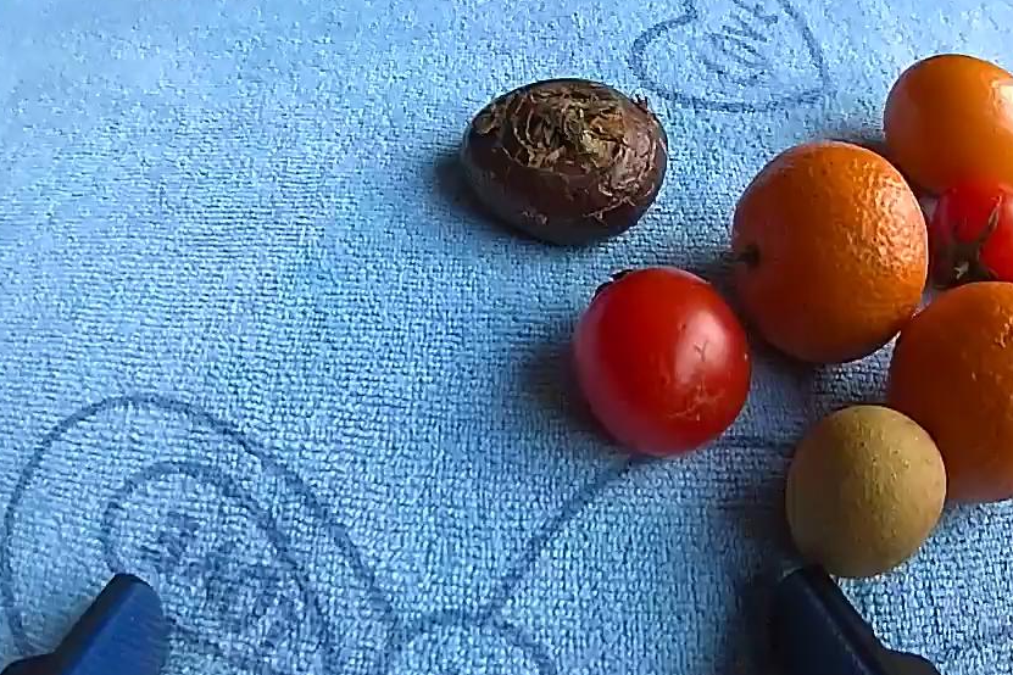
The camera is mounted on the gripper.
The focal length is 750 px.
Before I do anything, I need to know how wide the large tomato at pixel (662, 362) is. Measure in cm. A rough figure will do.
~3 cm
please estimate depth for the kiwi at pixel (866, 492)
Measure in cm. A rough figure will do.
~9 cm
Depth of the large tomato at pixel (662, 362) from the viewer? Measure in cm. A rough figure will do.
~11 cm
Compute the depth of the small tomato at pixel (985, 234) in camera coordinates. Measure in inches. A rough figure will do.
~5 in
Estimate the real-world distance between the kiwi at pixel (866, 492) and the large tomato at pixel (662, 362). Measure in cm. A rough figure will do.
~4 cm
